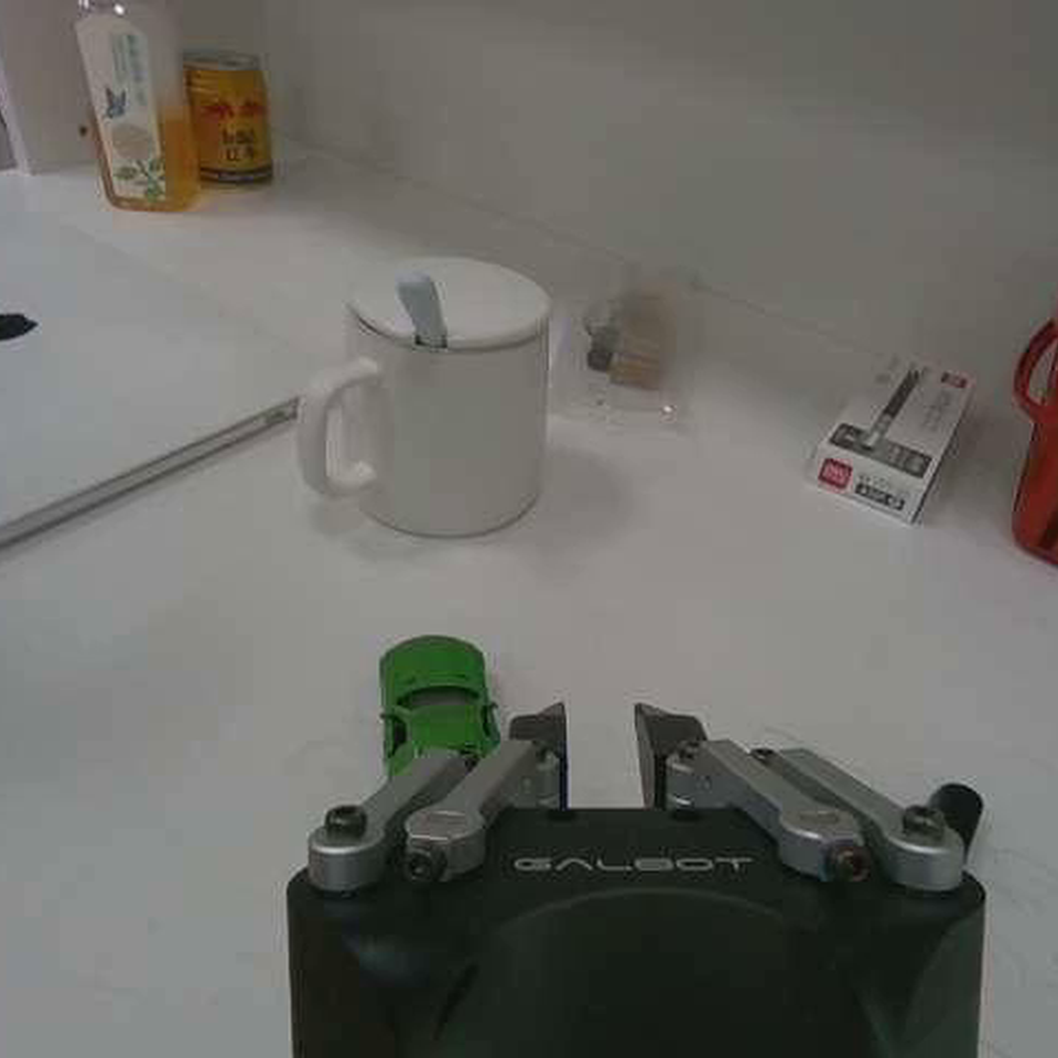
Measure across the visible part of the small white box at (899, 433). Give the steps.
Physical size: about 5.6 cm
Endpoints: (845, 410), (944, 452)
Apparent size = sqrt((944 - 845)^2 + (452 - 410)^2) = 108 px
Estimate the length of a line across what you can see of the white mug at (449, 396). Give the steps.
Physical size: about 10.0 cm
Endpoints: (306, 391), (544, 400)
Apparent size = sqrt((544 - 306)^2 + (400 - 391)^2) = 238 px
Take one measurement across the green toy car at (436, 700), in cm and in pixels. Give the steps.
Physical size: about 3.3 cm
Endpoints: (385, 709), (487, 692)
Apparent size = sqrt((487 - 385)^2 + (709 - 692)^2) = 103 px
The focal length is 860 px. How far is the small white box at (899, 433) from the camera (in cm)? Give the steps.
Depth = focal length * physical size / apparent size = 860 * 5.6 / 108 = 44.6 cm
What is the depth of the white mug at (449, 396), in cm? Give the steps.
Depth = focal length * physical size / apparent size = 860 * 10.0 / 238 = 36.1 cm
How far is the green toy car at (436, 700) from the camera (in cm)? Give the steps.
Depth = focal length * physical size / apparent size = 860 * 3.3 / 103 = 27.6 cm
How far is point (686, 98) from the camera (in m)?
0.587
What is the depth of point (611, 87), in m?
0.616
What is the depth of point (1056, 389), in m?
0.388
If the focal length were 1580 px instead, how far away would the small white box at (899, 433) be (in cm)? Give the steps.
Depth = focal length * physical size / apparent size = 1580 * 5.6 / 108 = 81.9 cm
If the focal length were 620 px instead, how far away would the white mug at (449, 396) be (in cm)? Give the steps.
Depth = focal length * physical size / apparent size = 620 * 10.0 / 238 = 26.1 cm
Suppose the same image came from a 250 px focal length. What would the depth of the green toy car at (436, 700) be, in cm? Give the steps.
Depth = focal length * physical size / apparent size = 250 * 3.3 / 103 = 8.0 cm
